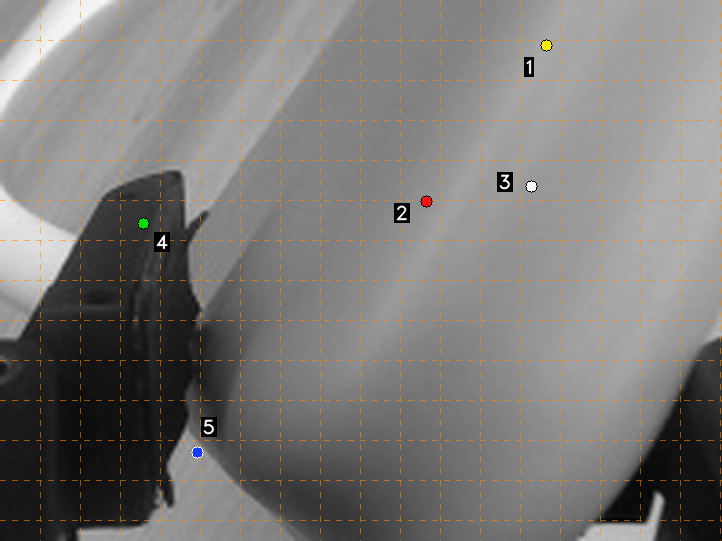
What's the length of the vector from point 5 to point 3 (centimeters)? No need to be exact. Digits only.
28
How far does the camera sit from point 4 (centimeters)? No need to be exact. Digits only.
10
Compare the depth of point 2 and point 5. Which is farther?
point 5
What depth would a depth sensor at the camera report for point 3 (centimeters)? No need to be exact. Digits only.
8
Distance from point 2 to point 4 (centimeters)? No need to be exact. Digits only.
4
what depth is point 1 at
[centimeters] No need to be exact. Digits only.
9
